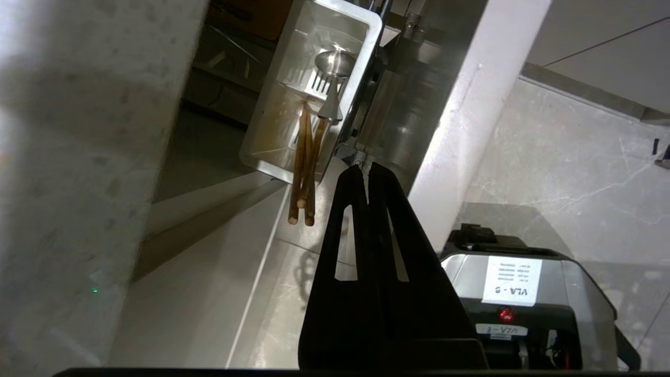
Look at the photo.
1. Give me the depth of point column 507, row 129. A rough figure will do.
822 millimeters.
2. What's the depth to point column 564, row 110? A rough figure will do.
808 millimeters.
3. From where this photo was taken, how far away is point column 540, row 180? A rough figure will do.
846 millimeters.
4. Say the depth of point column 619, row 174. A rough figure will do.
835 millimeters.
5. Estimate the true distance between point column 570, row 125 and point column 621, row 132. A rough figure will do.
126 millimeters.
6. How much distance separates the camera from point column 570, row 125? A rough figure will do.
814 millimeters.
